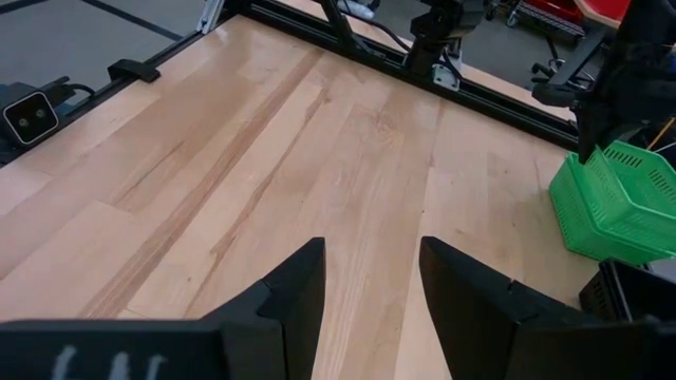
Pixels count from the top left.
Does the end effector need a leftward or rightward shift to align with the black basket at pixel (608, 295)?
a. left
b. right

b

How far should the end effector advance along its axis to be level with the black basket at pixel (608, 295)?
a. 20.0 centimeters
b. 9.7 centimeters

a

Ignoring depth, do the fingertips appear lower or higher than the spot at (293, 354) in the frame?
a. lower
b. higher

b

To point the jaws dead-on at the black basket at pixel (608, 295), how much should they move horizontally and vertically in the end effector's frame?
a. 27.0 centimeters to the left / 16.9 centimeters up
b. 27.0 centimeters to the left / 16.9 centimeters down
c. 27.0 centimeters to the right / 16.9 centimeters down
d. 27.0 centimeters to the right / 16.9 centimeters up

c

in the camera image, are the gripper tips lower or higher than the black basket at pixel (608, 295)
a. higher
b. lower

a

